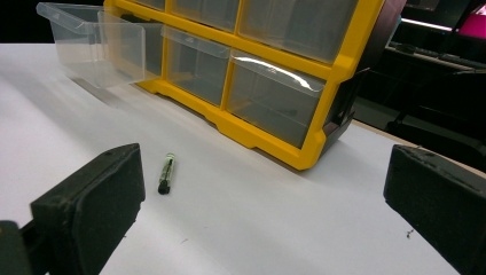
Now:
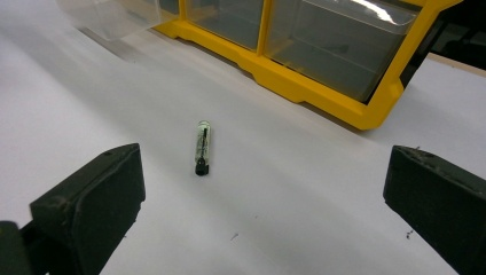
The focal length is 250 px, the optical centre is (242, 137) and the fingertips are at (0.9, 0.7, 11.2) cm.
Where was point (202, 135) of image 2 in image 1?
[168, 163]
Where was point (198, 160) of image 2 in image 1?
[162, 181]
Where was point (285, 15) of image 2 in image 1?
[243, 82]
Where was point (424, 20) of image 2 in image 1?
[329, 89]
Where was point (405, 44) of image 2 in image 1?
[320, 104]
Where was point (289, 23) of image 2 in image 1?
[248, 89]
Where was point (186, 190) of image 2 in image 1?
[149, 204]
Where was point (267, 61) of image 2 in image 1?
[228, 114]
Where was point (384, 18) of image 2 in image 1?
[305, 86]
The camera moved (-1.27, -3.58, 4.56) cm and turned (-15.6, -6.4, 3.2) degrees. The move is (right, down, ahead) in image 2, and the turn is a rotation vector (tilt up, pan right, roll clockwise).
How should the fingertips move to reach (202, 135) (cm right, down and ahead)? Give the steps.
In image 1: (168, 163)
Lens distortion: small
Without the rotation = (168, 163) rotated by (15.6, 6.4, -3.2) degrees = (197, 98)
Shift in y = 98 - 135 = -37 px
Pixels from centre = 98 - 137 = -39 px
Depth = (focal length * move down - pixels from centre * move ahead) / shift = (250 * (-3.58) - (-39) * 4.56) / (-37) = (-895 - (-177.84)) / (-37) = -717.16 / (-37) = 19.4 cm
Right of the camera = (x - centre x) * depth / focal length = (202 - 242) * 19.4 / 250 = -3.1 cm
Down from the camera = (y - centre y) * depth / focal length = (135 - 137) * 19.4 / 250 = -0.2 cm
Offset = (right, down, depth) - fingertips = (-3.1, -0.2, 19.4) - (0.9, 0.7, 11.2) = (-4.0, -0.9, 8.2) cm
If I closed now, would that point be between the fingertips? no
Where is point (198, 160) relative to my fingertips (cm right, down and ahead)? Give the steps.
In image 1: (162, 181)
Lens distortion: small
Without the rotation = (162, 181) rotated by (15.6, 6.4, -3.2) degrees = (193, 116)
Shift in y = 116 - 160 = -44 px
Pixels from centre = 116 - 137 = -21 px
Depth = (focal length * move down - pixels from centre * move ahead) / shift = (250 * (-3.58) - (-21) * 4.56) / (-44) = (-895 - (-95.76)) / (-44) = -799.24 / (-44) = 18.2 cm
Right of the camera = (x - centre x) * depth / focal length = (198 - 242) * 18.2 / 250 = -3.2 cm
Down from the camera = (y - centre y) * depth / focal length = (160 - 137) * 18.2 / 250 = 1.7 cm
Offset = (right, down, depth) - fingertips = (-3.2, 1.7, 18.2) - (0.9, 0.7, 11.2) = (-4.1, 1.0, 7.0) cm
If I closed now, would that point be between the fingertips? no
